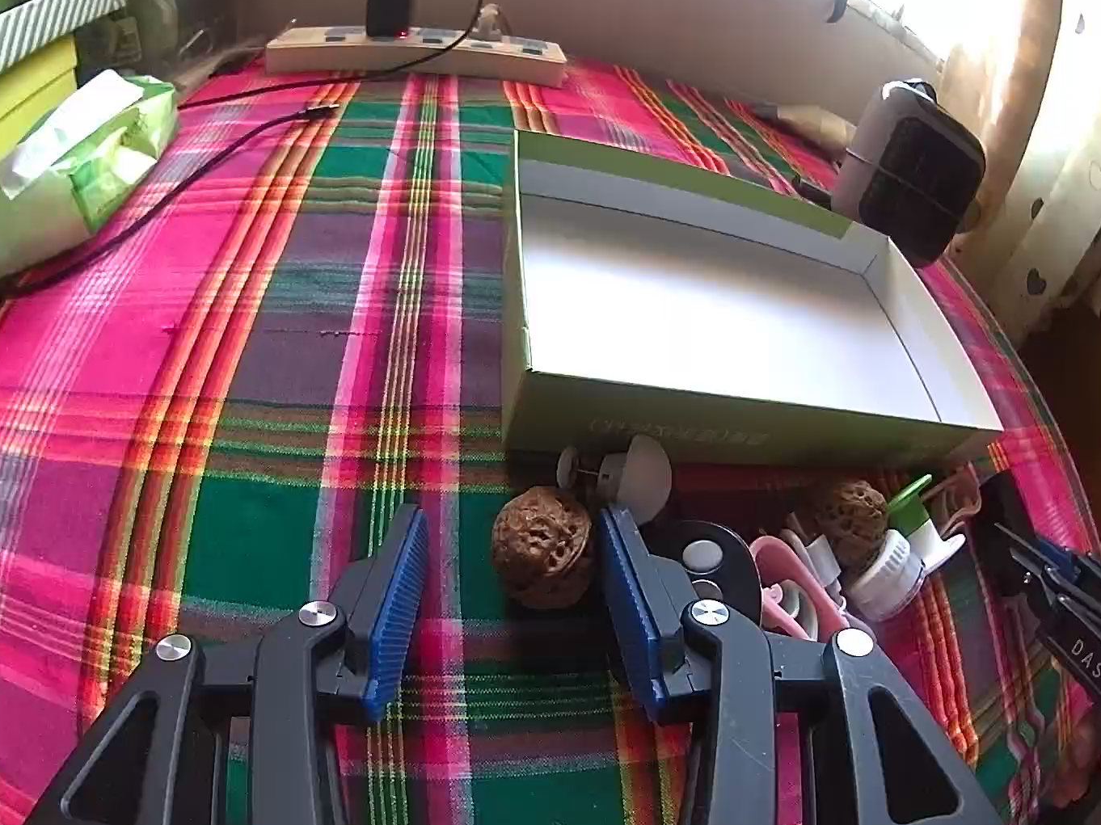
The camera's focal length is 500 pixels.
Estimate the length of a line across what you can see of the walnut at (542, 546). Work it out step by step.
Actual size ≈ 3.1 cm
Edge pixels: (542, 486), (542, 612)
Size in the image = 612 - 486 = 126 px
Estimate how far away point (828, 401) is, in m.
0.18
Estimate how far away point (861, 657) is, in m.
0.06
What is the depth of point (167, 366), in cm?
14.2
